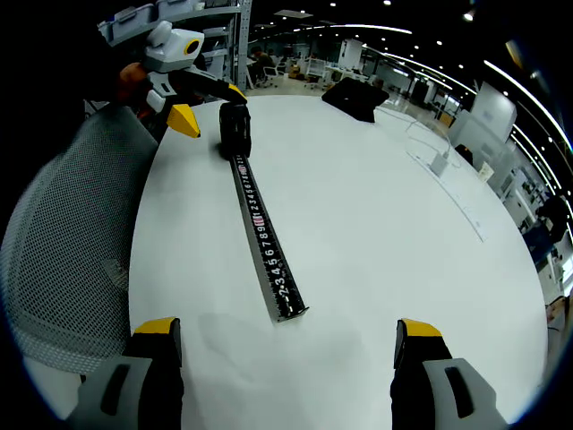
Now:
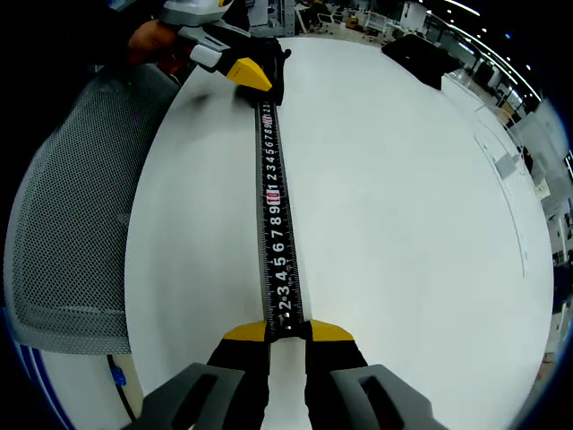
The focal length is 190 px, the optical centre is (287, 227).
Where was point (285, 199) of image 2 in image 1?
[267, 220]
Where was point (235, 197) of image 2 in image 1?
[227, 228]
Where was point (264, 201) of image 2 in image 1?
[253, 223]
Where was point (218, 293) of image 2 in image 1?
[227, 300]
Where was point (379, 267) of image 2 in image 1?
[347, 259]
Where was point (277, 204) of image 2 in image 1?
[262, 225]
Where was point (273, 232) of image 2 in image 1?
[263, 243]
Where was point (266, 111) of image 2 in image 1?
[240, 162]
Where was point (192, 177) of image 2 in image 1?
[188, 217]
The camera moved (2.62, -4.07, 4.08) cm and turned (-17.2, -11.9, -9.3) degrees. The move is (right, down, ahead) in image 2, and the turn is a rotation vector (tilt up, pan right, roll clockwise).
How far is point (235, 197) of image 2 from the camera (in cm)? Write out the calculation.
In image 1: (227, 228)
Lens distortion: small
With the camera's turn undone = (227, 228) rotated by (17.2, 11.9, 9.3) degrees = (272, 164)
Shift in x = 272 - 235 = 37 px
Pixels from centre = 272 - 287 = -15 px
Depth = (focal length * move right - pixels from centre * move ahead) / shift = (190 * 2.62 - (-15) * 4.08) / 37 = (497.8 - (-61.2)) / 37 = 559 / 37 = 15.1 cm
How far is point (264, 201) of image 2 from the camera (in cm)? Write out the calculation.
In image 1: (253, 223)
Lens distortion: small
With the camera's turn undone = (253, 223) rotated by (17.2, 11.9, 9.3) degrees = (298, 162)
Shift in y = 162 - 201 = -39 px
Pixels from centre = 162 - 227 = -65 px
Depth = (focal length * move down - pixels from centre * move ahead) / shift = (190 * (-4.07) - (-65) * 4.08) / (-39) = (-773.3 - (-265.2)) / (-39) = -508.1 / (-39) = 13.0 cm
